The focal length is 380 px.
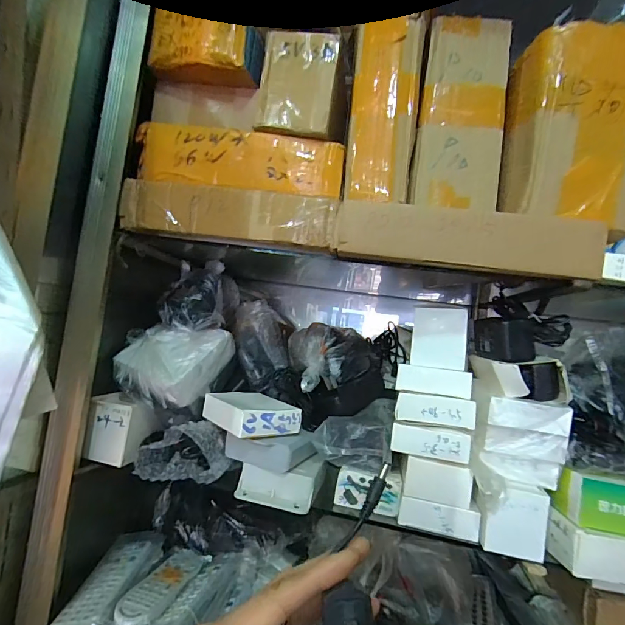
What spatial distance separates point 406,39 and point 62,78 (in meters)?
0.36

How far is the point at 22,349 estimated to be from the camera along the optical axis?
0.818ft

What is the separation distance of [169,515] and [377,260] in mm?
514

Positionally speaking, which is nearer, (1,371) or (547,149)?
(1,371)

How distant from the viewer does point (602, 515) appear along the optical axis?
34.6 centimetres

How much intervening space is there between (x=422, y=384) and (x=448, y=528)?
14.4 cm

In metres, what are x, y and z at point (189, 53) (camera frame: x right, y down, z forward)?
(-0.137, -0.288, 0.418)

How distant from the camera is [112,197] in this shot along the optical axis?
41.2 centimetres

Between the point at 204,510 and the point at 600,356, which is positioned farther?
the point at 204,510

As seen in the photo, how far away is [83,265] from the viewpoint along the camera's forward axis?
408 millimetres

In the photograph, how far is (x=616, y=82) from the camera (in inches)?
13.85

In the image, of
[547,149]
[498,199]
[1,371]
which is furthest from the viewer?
[498,199]

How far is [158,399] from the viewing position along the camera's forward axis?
0.44 metres

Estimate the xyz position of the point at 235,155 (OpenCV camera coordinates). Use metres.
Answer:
(-0.083, -0.171, 0.408)

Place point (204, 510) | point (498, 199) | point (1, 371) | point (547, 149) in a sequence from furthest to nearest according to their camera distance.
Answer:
point (204, 510), point (498, 199), point (547, 149), point (1, 371)

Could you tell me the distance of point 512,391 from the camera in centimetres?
38.0

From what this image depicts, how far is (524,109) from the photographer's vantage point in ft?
1.26

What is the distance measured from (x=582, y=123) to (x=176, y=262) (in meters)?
0.48

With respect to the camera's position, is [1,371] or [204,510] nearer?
[1,371]

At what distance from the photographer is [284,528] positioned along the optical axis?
1.856 ft

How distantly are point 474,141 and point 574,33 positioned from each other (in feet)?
0.39

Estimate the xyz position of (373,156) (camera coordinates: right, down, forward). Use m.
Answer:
(0.066, -0.168, 0.405)

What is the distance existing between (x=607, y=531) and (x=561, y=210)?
29.8 centimetres
